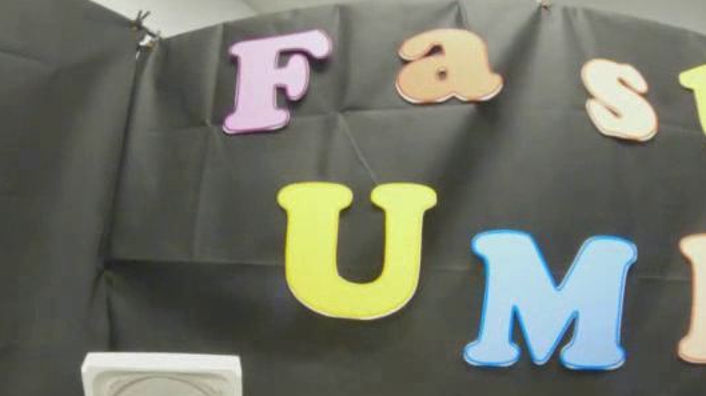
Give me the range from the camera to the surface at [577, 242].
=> around 82.6 cm
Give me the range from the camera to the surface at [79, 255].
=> around 101.6 cm
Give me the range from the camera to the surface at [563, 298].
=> around 80.6 cm
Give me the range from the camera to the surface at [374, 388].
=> around 87.5 cm
